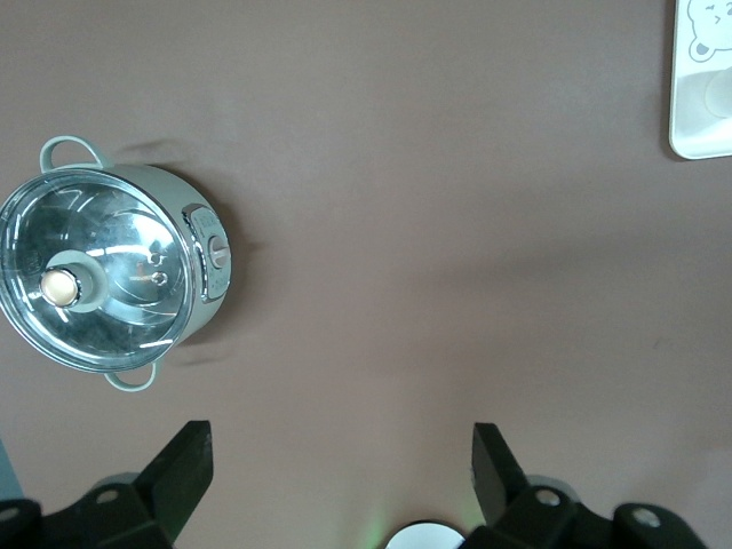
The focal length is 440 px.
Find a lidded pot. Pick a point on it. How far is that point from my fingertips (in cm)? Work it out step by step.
Where the fingertips would meet: pixel (341, 447), depth ≈ 16.4 cm
Lidded pot: pixel (110, 275), depth ≈ 53.1 cm
Ahead = object depth − fingertip depth = 53.1 − 16.4 = 36.7 cm
Right of the fingertips ≈ -30.2 cm
Down from the fingertips ≈ -6.8 cm
Distance = √(ahead² + right² + down²) = √(36.7² + (-30.2)² + (-6.8)²) = 48.0 cm
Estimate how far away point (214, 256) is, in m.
0.544
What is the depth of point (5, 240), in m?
0.496
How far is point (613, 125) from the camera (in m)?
0.570
